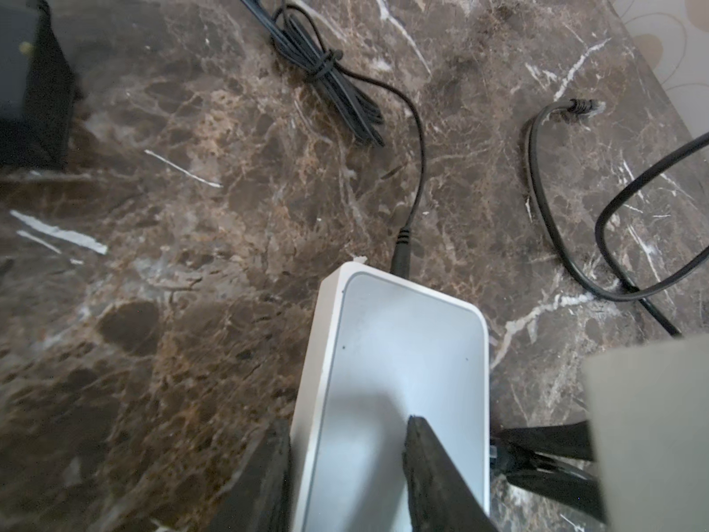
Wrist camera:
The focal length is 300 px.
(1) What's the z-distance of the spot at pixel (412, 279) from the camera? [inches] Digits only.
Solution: 5.7
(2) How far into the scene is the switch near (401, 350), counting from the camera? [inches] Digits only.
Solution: 4.1
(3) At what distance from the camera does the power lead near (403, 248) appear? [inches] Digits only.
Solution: 5.3
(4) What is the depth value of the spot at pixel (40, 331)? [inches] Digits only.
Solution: 3.3
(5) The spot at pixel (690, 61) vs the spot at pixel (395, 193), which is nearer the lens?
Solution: spot at pixel (395, 193)
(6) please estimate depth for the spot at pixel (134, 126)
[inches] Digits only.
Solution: 4.3
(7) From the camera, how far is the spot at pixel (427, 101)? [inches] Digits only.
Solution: 7.3
